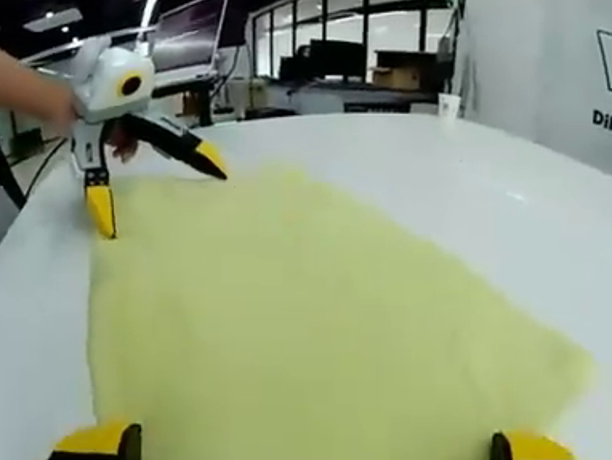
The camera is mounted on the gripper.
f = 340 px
Please report the distance between the lens and the spot at pixel (394, 223). [mm] No need to be exact. Reply in plain English. Answer: 270 mm or so.
I want to know how far the spot at pixel (324, 202) is from the camera. [mm] No need to be exact. Reply in plain English. Answer: The depth is 305 mm.
How far back from the lens is the spot at pixel (314, 281)? [mm] No need to be exact. Reply in plain English. Answer: 198 mm, roughly.
Estimate, in the real 3D scene, the distance from the spot at pixel (502, 191) to the spot at pixel (314, 281). [mm] No need to be exact. Reply in plain English. Answer: Approximately 315 mm.
